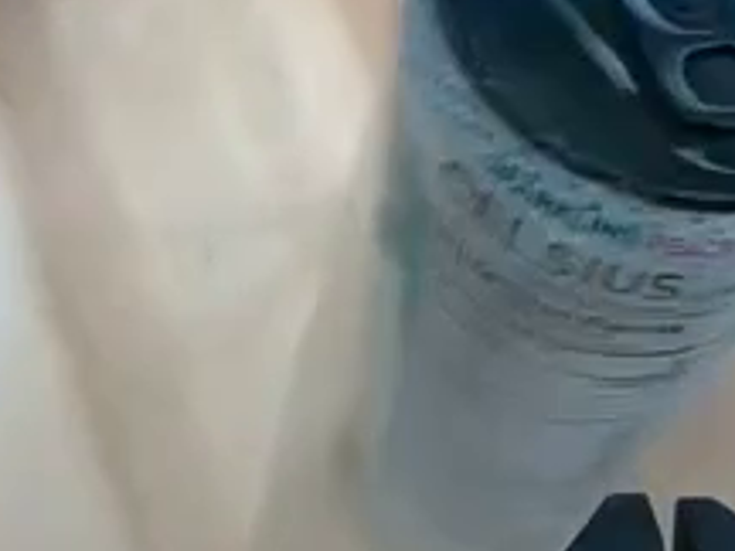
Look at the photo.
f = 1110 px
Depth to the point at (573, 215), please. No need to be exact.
It's about 12 cm away.
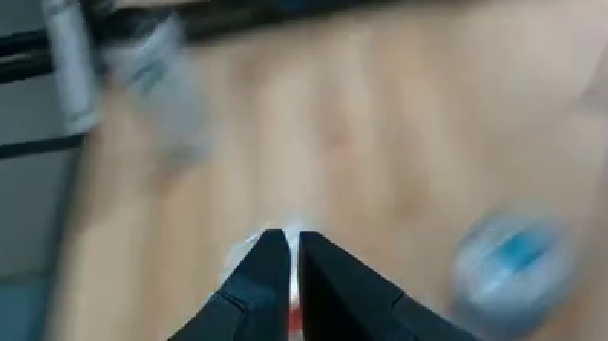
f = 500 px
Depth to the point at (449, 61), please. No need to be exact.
It's about 53 cm away.
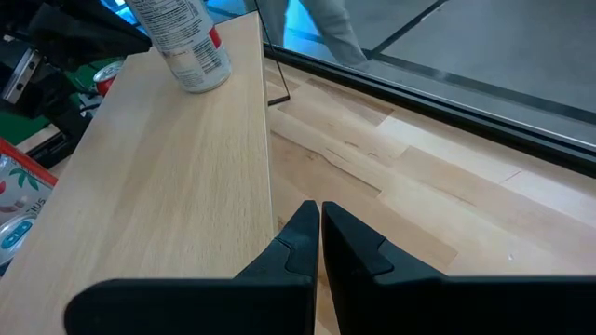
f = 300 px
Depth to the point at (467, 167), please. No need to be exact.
It's about 32 cm away.
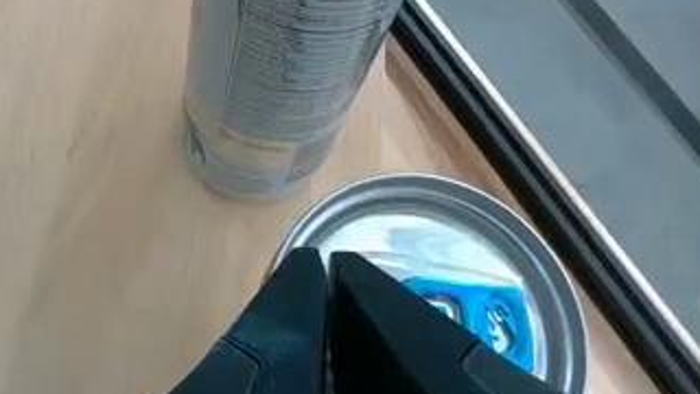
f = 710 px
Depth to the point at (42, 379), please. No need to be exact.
It's about 22 cm away.
